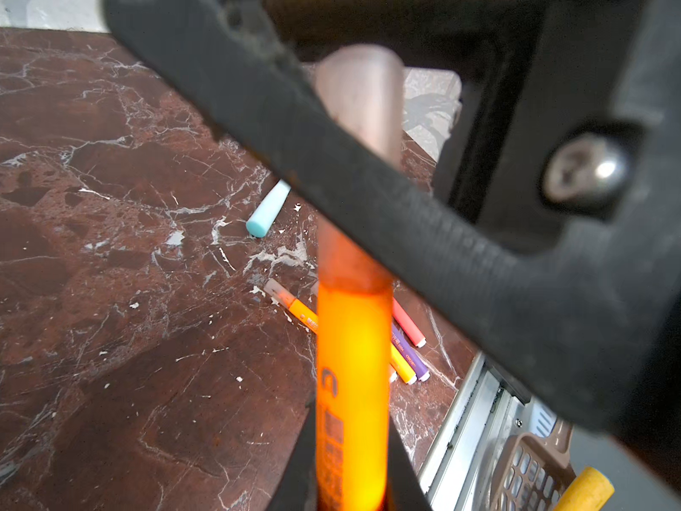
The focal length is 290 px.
Operator: In this photo, does the orange pen at (353,376) lie less than 10 cm from the point the shot was taken from? Yes or no?
Robot: yes
Operator: How far into the scene is point (102,230), counting from the camera?
Robot: roughly 29.5 cm
Operator: What distance separates point (49,47) from the camera?
Robot: roughly 39.6 cm
Operator: how far away is the pale pinkish pen cap at (359,97) from the camera in this shot
Robot: roughly 4.6 cm
Operator: I need to know: is point (213,329) over 10 cm from the camera? Yes or no?
Robot: yes
Operator: What depth would a depth sensor at the camera report for point (17,297)?
Robot: roughly 24.2 cm
Operator: Please report the distance between the lens and point (20,291).
Robot: roughly 24.5 cm
